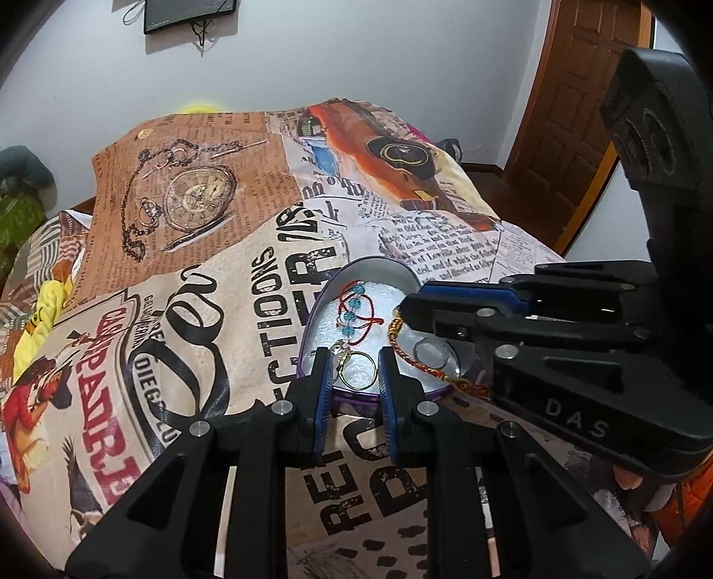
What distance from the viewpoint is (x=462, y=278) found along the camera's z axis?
0.719ft

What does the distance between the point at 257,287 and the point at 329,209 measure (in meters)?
0.167

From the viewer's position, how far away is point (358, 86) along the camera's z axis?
1.100 meters

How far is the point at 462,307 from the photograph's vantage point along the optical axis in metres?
0.106

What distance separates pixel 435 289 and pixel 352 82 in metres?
1.375

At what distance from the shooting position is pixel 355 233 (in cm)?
23.5

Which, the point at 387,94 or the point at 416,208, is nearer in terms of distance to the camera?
the point at 416,208

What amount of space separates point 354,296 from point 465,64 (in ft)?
5.718

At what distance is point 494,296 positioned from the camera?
0.364ft

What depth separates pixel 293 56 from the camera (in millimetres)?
866

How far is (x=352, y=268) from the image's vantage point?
177mm

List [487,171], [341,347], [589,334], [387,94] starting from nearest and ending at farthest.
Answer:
[589,334], [341,347], [387,94], [487,171]

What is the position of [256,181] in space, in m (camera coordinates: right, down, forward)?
(-0.150, -0.156, 0.367)

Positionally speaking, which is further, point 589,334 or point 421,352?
point 421,352

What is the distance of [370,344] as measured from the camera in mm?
152

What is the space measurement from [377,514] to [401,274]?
0.473 feet

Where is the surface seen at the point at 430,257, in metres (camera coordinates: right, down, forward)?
(0.062, -0.025, 0.227)

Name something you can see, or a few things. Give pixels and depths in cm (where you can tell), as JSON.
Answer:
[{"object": "bedspread", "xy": [223, 312], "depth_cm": 18.9}, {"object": "braided red-and-gold bracelet", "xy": [396, 324]}, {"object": "wooden door", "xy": [579, 112]}, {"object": "thin gold ring", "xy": [357, 369]}, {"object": "purple heart-shaped tin", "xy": [372, 267], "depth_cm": 18.1}]
